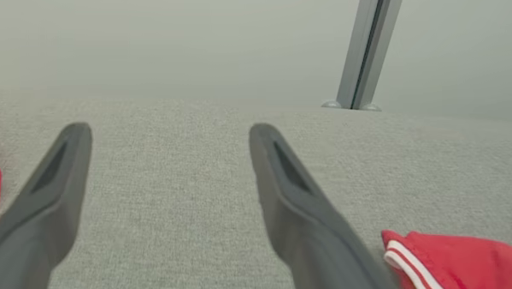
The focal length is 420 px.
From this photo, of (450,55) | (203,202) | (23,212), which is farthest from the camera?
(450,55)

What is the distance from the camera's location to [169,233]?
0.268m

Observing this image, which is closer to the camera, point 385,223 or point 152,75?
point 385,223

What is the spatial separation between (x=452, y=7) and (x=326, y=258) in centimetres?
76.0

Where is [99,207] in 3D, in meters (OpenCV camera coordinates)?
(-0.106, 0.044, 0.279)

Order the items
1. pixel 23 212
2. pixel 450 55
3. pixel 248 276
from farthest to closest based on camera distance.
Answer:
pixel 450 55, pixel 248 276, pixel 23 212

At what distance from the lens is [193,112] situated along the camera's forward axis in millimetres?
432

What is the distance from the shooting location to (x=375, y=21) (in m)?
0.745

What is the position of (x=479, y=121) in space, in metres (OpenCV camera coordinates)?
(0.245, -0.027, 0.508)

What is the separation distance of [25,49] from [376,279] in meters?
0.781

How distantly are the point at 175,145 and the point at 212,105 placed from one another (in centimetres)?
10.0

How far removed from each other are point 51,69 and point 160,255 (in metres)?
0.597

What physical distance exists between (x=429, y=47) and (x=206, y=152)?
550mm

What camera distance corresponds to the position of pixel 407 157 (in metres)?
0.393

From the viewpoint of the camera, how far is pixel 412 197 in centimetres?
33.7

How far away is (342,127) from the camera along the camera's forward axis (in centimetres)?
43.9

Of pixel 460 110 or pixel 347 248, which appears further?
pixel 460 110

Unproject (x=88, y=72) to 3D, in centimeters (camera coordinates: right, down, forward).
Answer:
(-30.5, -13.0, 72.6)

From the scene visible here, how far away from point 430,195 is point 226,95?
482 mm

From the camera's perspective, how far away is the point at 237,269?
253mm

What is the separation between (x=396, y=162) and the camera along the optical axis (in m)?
0.382

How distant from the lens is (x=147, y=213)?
28.2 centimetres

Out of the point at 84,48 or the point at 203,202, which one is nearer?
the point at 203,202
